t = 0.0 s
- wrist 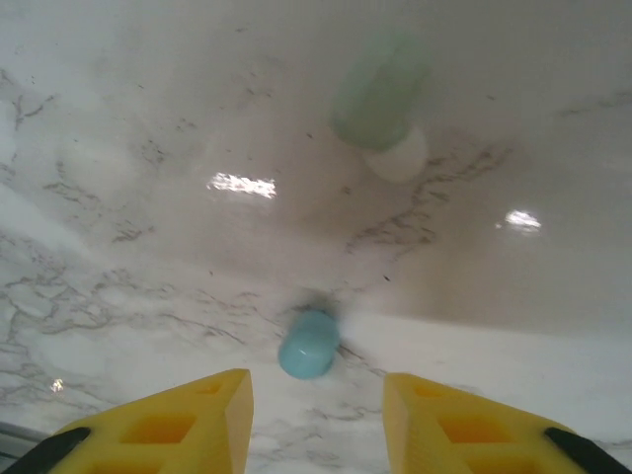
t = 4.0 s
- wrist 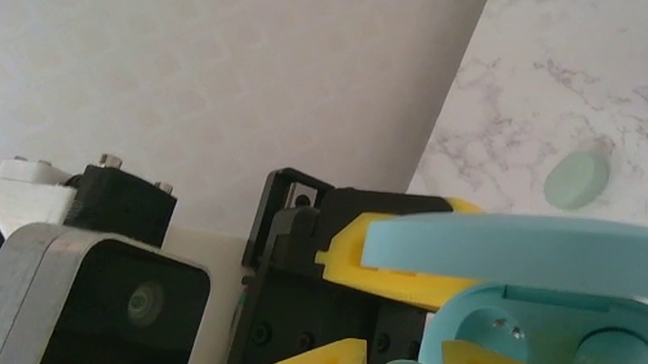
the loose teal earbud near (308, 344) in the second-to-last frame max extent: 0.9in
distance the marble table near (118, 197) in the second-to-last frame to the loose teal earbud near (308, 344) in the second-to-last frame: 2.6in
